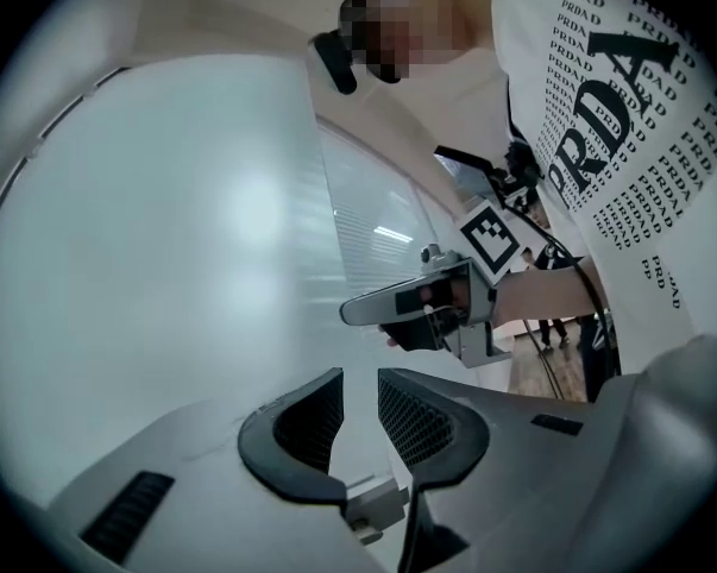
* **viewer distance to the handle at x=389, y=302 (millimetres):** 147
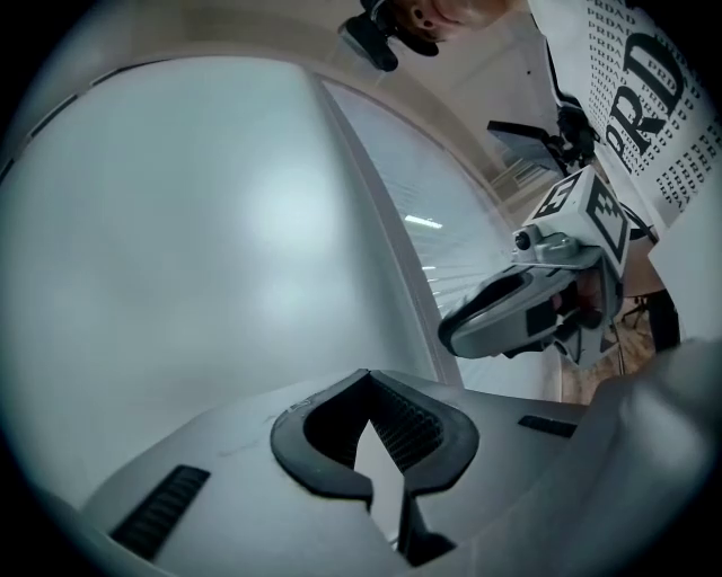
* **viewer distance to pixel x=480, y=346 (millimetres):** 88
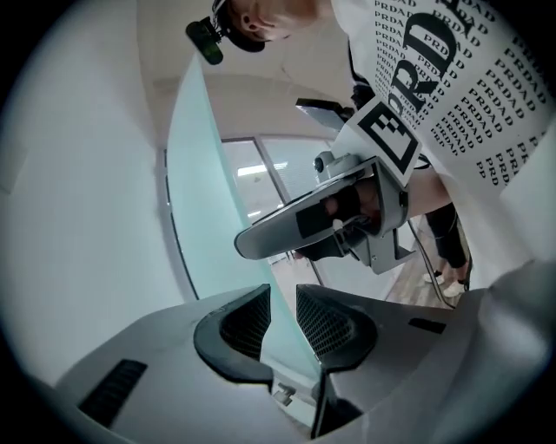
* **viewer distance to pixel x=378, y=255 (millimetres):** 120
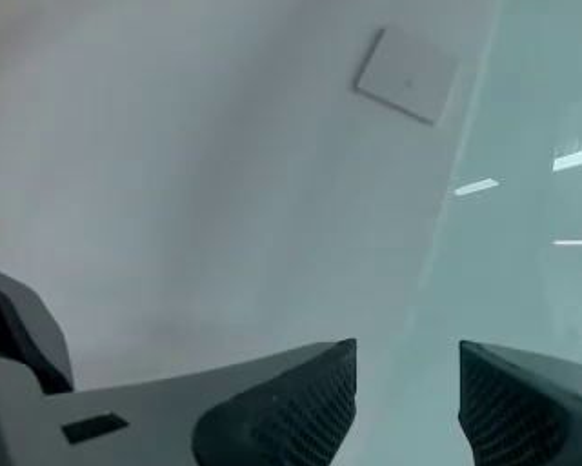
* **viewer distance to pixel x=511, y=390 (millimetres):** 57
